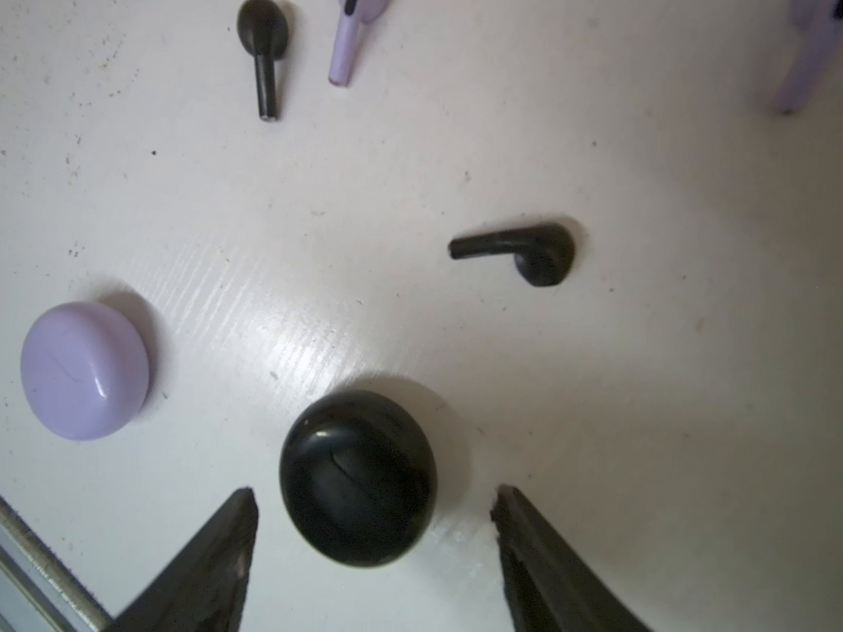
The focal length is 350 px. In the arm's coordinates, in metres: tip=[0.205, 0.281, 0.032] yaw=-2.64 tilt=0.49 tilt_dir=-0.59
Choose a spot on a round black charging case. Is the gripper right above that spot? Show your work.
Round black charging case: at (358, 475)
Spot straight below the gripper: (376, 496)
Error right in the image ≈ -0.005 m
Error up in the image ≈ 0.005 m
Image right, in the arm's axes = (cos(yaw), sin(yaw)) = (cos(-2.64), sin(-2.64)) = (-0.877, -0.481)
Image up, in the arm's axes = (-sin(yaw), cos(yaw)) = (0.481, -0.877)
Move = error right · image right + error up · image up = -0.005 · (-0.877, -0.481) + 0.005 · (0.481, -0.877) = (0.007, -0.002) m
Goal = tip + move = (0.205, 0.281) + (0.007, -0.002) = (0.212, 0.279) m
Distance to move = √(0.007² + (-0.002)²) = 0.007 m
Lined up (within 0.02 m)? 0.007 < 0.02, so yes
